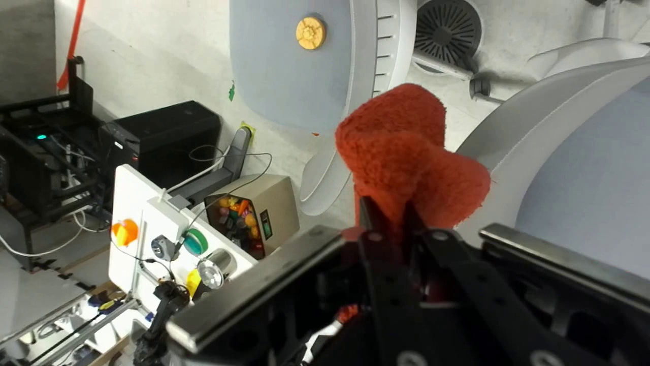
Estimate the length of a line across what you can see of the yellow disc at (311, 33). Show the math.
Real size ≈ 7.8 cm
Opposite edges: (295, 33), (326, 33)
Apparent size = 326 - 295 = 31 px
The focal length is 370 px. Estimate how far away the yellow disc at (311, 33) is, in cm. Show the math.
Distance = focal length · real size / apparent size = 370 · 7.8 / 31 = 93.1 cm
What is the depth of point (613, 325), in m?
0.093
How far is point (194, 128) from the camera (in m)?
1.624
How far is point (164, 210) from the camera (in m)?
1.116
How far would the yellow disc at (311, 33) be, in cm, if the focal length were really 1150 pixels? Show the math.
Distance = focal length · real size / apparent size = 1150 · 7.8 / 31 = 289.4 cm
